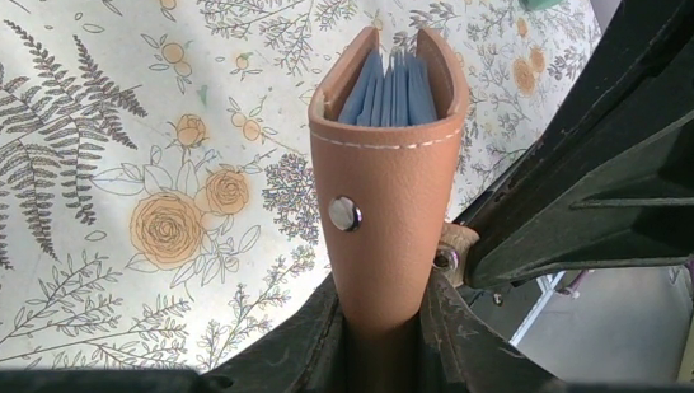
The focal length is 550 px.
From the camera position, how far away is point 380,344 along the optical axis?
0.108 m

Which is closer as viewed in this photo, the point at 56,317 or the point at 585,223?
the point at 585,223

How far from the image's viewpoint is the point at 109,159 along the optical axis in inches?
11.27

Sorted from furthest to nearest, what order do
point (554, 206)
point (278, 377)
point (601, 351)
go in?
point (601, 351)
point (554, 206)
point (278, 377)

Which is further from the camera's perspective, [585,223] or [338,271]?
[585,223]

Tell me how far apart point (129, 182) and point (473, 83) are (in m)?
0.323

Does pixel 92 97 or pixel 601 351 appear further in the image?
pixel 601 351

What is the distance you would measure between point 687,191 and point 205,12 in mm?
279

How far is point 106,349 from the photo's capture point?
10.65 inches

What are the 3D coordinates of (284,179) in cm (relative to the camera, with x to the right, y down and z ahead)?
(-3.9, -1.0, 35.1)

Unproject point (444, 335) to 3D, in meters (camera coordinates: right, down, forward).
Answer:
(0.017, 0.025, 0.095)

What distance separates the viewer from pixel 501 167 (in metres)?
0.510

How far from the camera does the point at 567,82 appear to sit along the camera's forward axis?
62.3 centimetres

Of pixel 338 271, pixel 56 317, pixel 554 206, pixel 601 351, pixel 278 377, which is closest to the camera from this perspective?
pixel 278 377

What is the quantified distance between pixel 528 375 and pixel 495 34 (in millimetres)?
512

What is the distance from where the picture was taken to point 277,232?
342 millimetres

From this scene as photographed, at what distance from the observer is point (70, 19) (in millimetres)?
285

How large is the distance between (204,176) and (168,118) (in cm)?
3.6

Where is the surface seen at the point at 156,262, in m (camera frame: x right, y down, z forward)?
(-0.098, 0.035, 0.293)

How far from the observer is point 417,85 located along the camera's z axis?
10.8 cm

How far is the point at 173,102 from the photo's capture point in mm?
311

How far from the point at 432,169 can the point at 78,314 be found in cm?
23.1

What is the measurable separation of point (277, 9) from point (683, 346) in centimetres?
73.3
